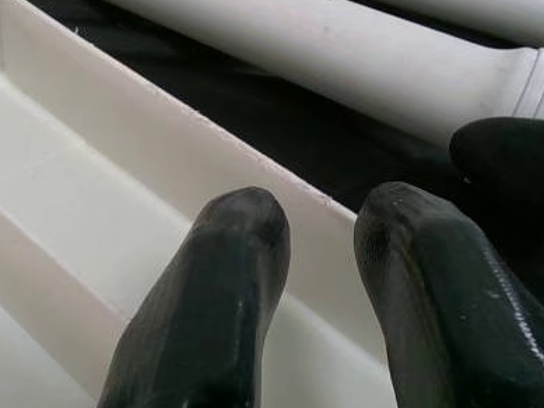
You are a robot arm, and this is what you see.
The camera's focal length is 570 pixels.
Measured from the camera, is the point at [407, 64] farther than the point at [445, 257]? True or false?
=> true
Less than 280 mm between the lens and the point at [83, 242]? True or false?
=> true
Give me the direct distance from the point at [413, 215] to the point at [407, 64]. [millimeters]
=> approximately 113 mm
In the actual world, the point at [483, 143] is how far from the point at [83, 242], in millimeters?
=> approximately 114 mm
If you stretched a string from the point at [58, 172] straight to the point at [74, 235], how long would it be, in millimeters?
=> approximately 27 mm
